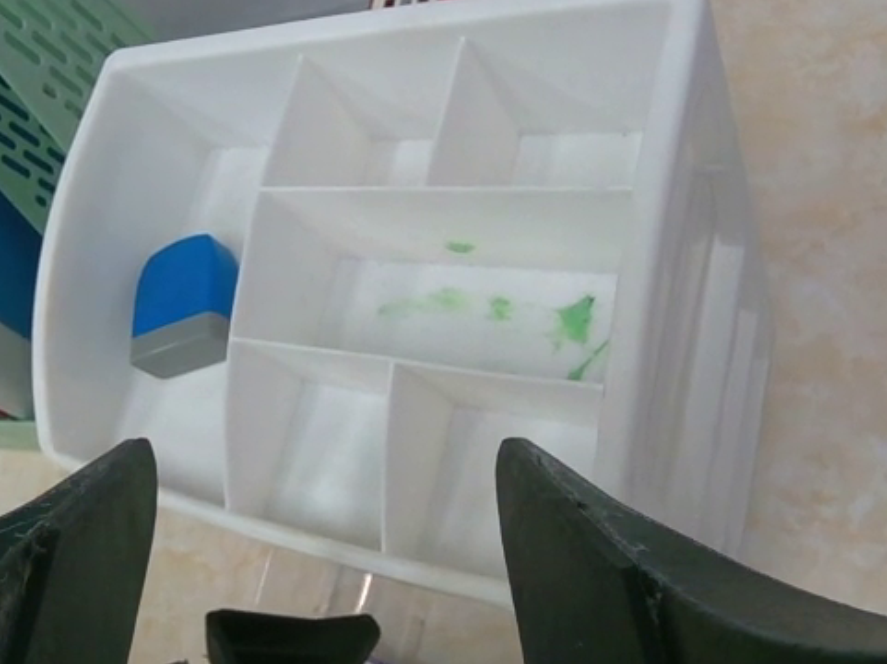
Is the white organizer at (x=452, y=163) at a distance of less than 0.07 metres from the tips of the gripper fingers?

no

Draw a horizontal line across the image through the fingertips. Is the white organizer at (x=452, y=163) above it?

yes

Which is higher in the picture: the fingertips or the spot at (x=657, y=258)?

the spot at (x=657, y=258)

